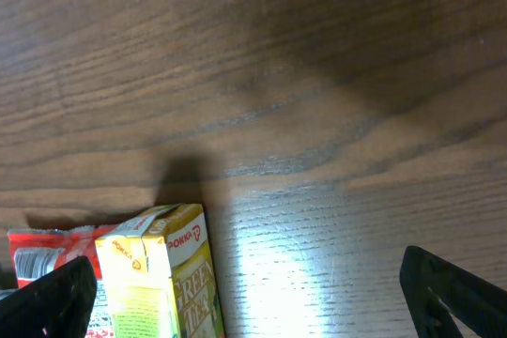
How far do I need to slide sideways to line up with the carton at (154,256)?
Answer:
4.0cm to the left
How far forward must the end effector still travel before its fingertips come level with the carton?
Answer:
4.0cm
